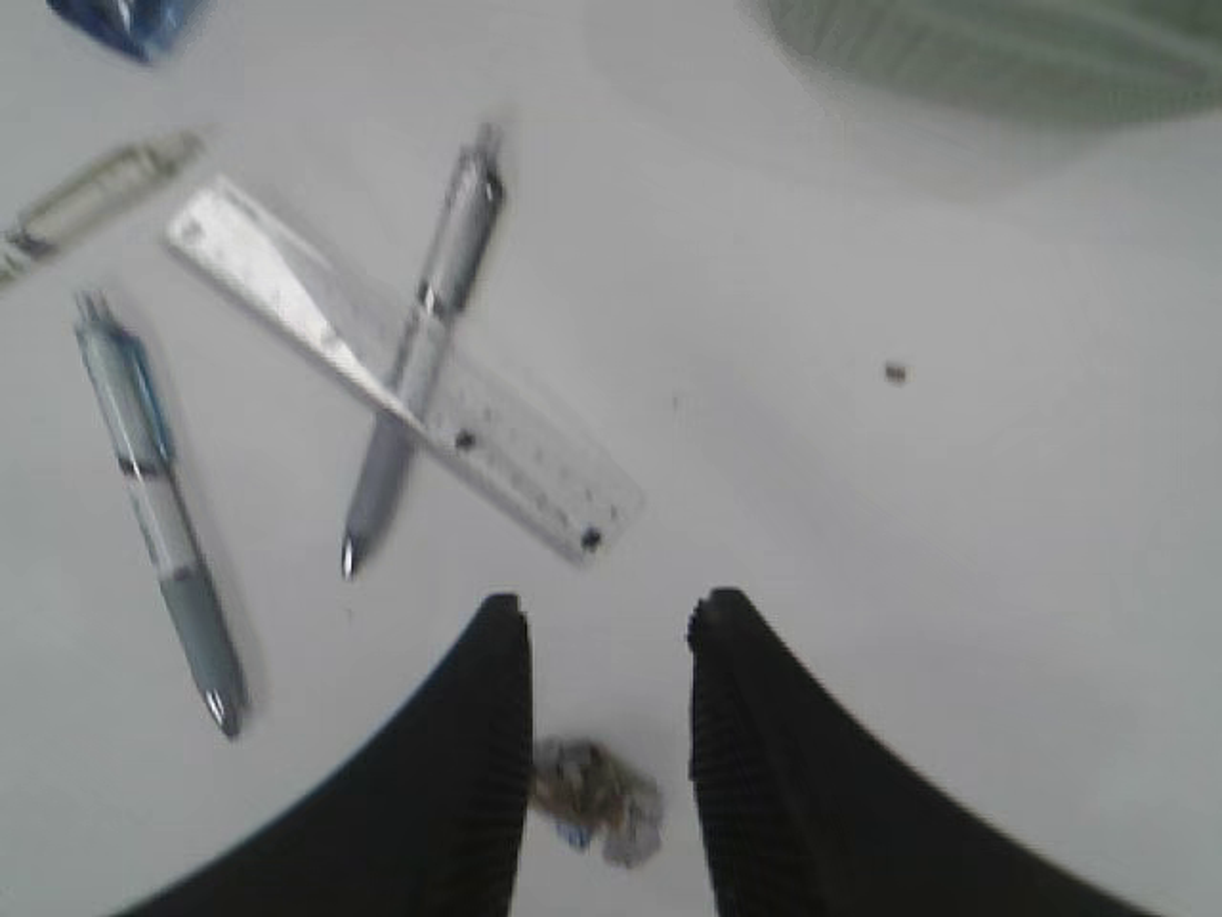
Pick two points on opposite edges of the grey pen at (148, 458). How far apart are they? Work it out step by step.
Actual size: about 14.2 cm
Edge pixels: (92, 293), (240, 729)
Apparent size = sqrt((240 - 92)^2 + (729 - 293)^2) = 460 px
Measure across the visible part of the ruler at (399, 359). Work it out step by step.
Actual size: about 16.7 cm
Edge pixels: (192, 197), (620, 533)
Apparent size = sqrt((620 - 192)^2 + (533 - 197)^2) = 544 px
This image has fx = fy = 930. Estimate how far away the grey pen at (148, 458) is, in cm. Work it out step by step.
Depth = focal length * actual size / apparent size = 930 * 14.2 / 460 = 28.7 cm
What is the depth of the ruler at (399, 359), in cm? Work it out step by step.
Depth = focal length * actual size / apparent size = 930 * 16.7 / 544 = 28.5 cm
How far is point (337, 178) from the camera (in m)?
0.291
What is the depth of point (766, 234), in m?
0.285
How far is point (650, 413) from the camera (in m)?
0.287
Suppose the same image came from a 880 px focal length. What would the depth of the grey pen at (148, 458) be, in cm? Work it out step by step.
Depth = focal length * actual size / apparent size = 880 * 14.2 / 460 = 27.2 cm
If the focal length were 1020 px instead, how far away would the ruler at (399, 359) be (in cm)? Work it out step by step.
Depth = focal length * actual size / apparent size = 1020 * 16.7 / 544 = 31.3 cm
